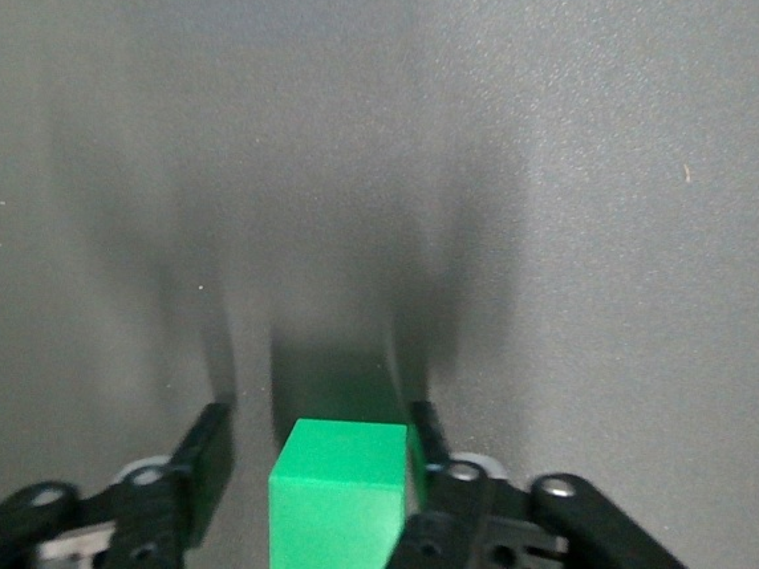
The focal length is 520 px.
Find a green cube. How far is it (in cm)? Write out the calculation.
Location: (339, 472)
Endpoints: (270, 494), (405, 494)
Apparent size = 405 - 270 = 135 px
Actual size ~ 3.4 cm
Depth = focal length * actual size / apparent size = 520 * 3.4 / 135 = 13.1 cm
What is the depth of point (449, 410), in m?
0.16
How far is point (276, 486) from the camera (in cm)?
13.0
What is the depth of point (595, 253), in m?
0.15
